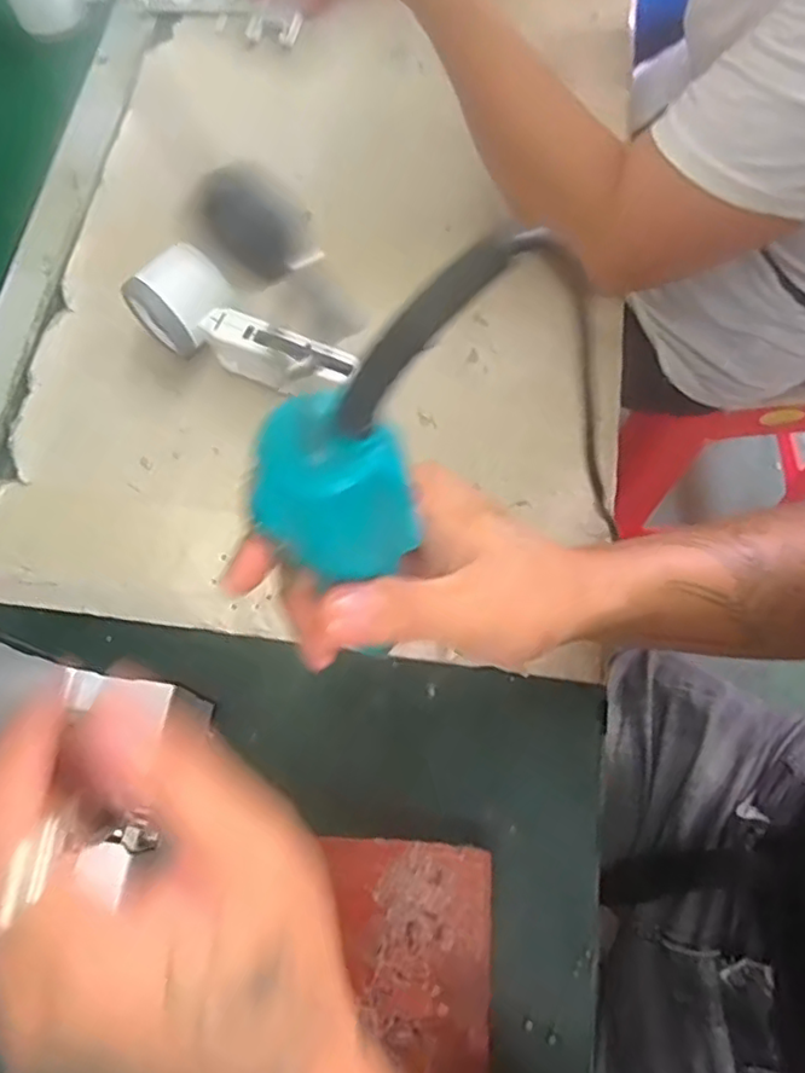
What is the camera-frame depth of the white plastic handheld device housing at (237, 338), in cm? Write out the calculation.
Edges: (154, 258), (340, 384)
True size across the line of sight: about 14.7 cm
Size in the image = sqrt((340 - 154)^2 + (384 - 258)^2) = 225 px
Focal length: about 710 px
Distance from the camera = focal length * true size / size in the image = 710 * 14.7 / 225 = 46.4 cm
